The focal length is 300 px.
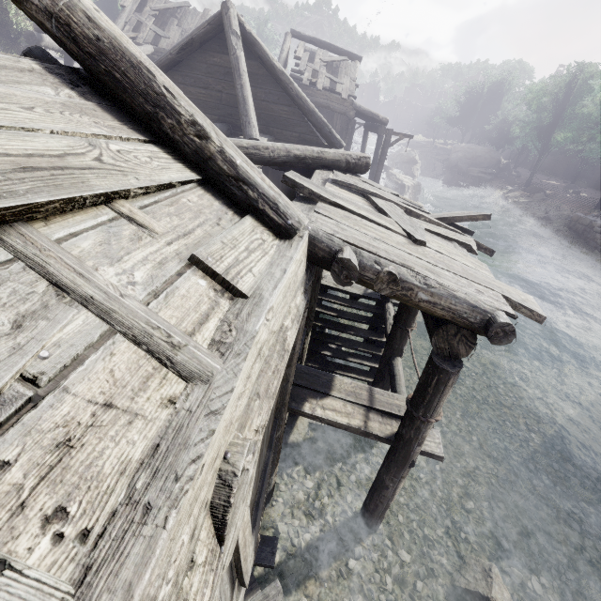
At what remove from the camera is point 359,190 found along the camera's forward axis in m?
5.40

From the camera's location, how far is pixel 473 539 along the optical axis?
20.7 ft

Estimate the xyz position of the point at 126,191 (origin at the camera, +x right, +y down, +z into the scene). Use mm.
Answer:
(-994, -624, 1715)

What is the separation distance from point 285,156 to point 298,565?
7.53 m

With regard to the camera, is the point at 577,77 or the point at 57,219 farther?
the point at 577,77

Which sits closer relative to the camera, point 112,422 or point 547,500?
point 112,422

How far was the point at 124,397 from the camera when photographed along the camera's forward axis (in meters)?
1.16

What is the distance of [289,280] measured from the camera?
2.47 metres

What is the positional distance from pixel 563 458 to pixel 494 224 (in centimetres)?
2331

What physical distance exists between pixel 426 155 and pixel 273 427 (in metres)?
62.4

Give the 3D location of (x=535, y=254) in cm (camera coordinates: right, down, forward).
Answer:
(1671, -323, 2134)

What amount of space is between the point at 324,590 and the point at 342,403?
3194 millimetres

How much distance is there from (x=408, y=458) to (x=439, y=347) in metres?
2.01

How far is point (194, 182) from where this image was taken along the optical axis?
2.56 metres

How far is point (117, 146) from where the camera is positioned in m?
1.99

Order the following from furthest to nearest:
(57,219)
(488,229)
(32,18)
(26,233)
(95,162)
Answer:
(488,229), (32,18), (95,162), (57,219), (26,233)

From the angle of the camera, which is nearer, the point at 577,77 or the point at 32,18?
the point at 32,18

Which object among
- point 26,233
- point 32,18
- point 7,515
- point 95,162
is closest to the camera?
point 7,515

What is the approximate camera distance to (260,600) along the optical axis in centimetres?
401

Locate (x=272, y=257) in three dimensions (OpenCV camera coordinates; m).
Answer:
(-0.23, -0.35, 2.49)

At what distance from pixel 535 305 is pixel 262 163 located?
5.10 metres

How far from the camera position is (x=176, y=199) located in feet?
7.22

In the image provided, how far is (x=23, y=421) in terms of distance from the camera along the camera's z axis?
926 millimetres
